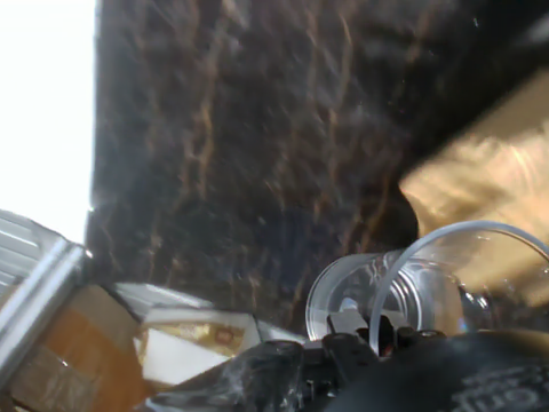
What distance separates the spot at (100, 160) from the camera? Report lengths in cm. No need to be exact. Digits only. 45
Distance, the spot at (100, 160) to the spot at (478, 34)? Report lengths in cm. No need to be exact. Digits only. 31
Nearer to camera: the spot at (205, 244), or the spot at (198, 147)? spot at (198, 147)
